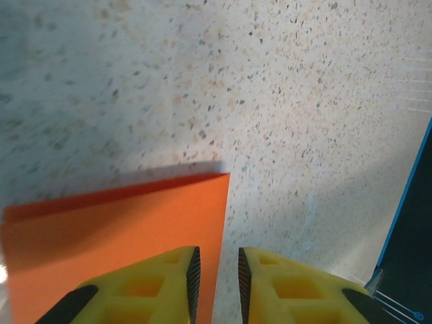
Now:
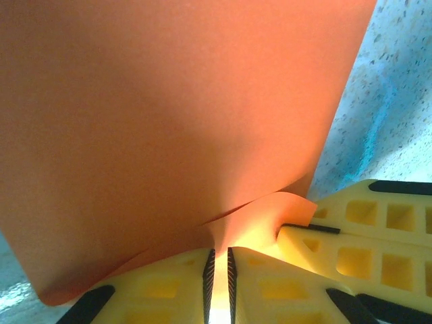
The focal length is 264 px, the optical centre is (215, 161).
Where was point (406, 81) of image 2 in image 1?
[266, 235]
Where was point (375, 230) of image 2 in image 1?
out of view
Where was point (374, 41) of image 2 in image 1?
[231, 234]
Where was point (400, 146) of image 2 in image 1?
hidden
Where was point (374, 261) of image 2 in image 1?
out of view
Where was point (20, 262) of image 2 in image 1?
out of view
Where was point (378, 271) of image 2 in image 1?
out of view
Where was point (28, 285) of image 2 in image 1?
out of view
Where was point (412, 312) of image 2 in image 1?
out of view
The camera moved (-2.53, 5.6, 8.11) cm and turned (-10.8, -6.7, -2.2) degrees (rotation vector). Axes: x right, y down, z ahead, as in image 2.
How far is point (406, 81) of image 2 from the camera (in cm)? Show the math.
In image 1: (266, 235)
Lens distortion: small
Without the rotation = (266, 235) rotated by (10.8, 6.7, 2.2) degrees = (295, 187)
Parallax in x = 295 − 406 = -111 px
Pixels from centre = 295 − 215 = 80 px
Depth = (focal length × move right − pixels from centre × move ahead) ÷ parallax = (264 × (-2.53) − 80 × 8.11) ÷ (-111) = (-667.92 − 648.8) ÷ (-111) = -1316.72 ÷ (-111) = 11.9 cm
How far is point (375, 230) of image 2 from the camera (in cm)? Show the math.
In image 1: out of view, so can't triangulate
Depth by eye ≈ 9.0 cm
